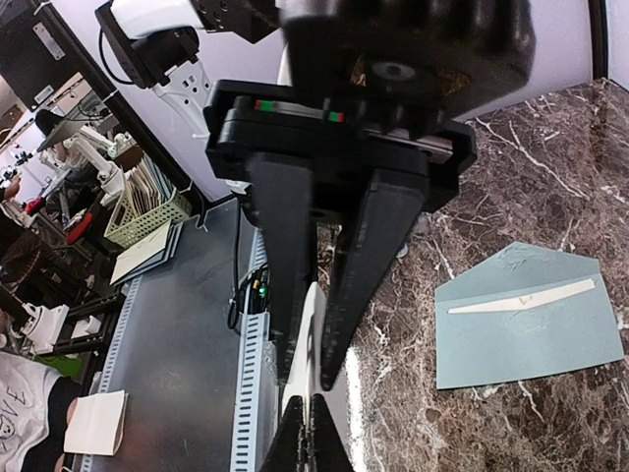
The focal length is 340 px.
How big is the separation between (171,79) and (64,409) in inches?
31.84

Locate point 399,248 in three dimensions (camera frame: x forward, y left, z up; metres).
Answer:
(0.106, -0.031, -0.004)

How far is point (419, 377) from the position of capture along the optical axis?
1.117ft

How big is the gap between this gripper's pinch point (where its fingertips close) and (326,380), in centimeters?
1.9

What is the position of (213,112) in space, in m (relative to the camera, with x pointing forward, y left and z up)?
(0.109, 0.032, 0.043)

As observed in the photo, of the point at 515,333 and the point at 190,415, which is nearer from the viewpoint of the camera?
the point at 515,333

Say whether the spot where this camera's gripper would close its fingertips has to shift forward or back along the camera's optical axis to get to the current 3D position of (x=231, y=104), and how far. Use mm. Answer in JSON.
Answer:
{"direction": "forward", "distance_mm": 19}

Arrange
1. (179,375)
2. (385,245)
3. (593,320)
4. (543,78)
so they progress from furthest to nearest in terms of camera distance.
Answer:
(543,78) → (179,375) → (593,320) → (385,245)

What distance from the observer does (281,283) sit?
0.106 meters

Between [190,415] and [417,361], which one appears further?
[190,415]

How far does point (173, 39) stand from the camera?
33.7 centimetres

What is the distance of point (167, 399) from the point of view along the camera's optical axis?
1.551ft

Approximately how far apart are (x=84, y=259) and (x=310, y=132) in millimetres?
3561

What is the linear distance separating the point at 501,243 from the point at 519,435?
0.243 metres

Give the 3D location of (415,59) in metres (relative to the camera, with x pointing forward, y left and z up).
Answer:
(0.043, -0.016, 0.026)

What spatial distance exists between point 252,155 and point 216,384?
44.1 cm

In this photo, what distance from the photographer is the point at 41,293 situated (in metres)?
2.198

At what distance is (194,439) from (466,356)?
1.245 ft

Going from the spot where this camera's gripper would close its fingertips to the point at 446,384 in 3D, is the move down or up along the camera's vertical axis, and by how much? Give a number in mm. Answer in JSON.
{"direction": "down", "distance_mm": 107}

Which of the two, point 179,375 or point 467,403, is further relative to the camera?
point 179,375

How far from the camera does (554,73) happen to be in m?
0.519

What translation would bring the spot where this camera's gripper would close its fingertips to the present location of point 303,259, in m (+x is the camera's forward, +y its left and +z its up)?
(0.012, 0.001, 0.045)

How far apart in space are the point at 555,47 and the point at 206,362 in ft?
2.930

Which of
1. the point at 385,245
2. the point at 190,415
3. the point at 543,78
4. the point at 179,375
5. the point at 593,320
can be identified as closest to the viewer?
the point at 385,245

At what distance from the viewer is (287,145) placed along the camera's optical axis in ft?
0.334

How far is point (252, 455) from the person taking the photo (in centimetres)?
35.6

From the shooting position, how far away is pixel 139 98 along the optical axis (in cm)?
59.9
